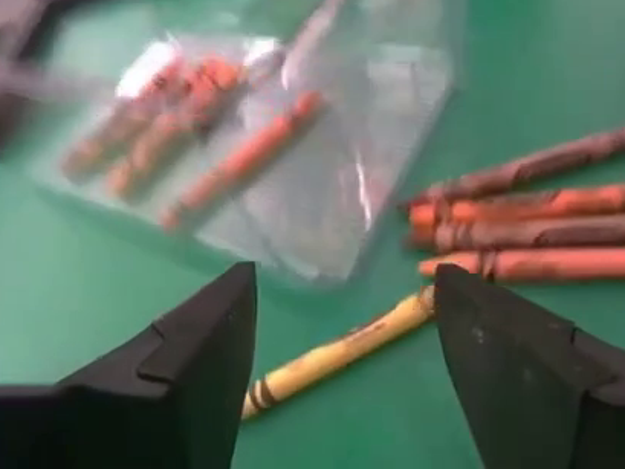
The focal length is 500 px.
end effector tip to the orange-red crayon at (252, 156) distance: 12.0 centimeters
